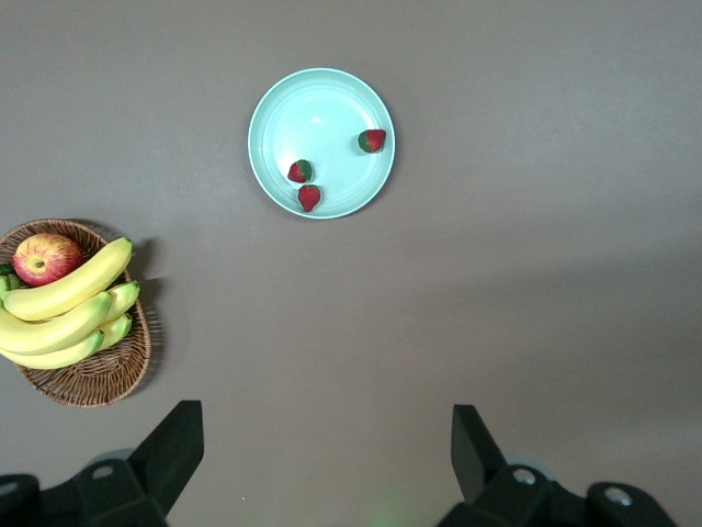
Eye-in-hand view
The spot at (1, 258) appears at a camera distance of 58.2 cm.
In camera coordinates, the spot at (332, 97) has a depth of 58.1 cm.
The distance from the camera to the spot at (151, 37) comes out to 57.1 cm.
From the spot at (151, 37) to the spot at (645, 93) it is 68.8 cm.
From the lens, the spot at (645, 93) is about 59.3 cm away.
